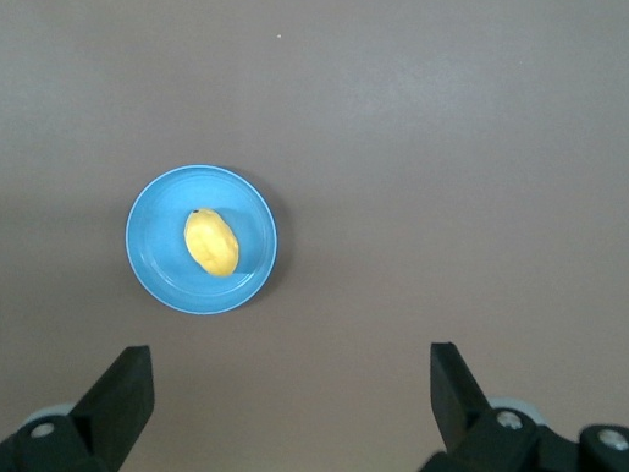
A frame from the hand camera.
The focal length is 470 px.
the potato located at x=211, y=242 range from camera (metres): 0.572
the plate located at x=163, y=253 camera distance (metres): 0.630
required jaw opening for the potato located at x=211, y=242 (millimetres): 57
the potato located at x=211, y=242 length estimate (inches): 3.5
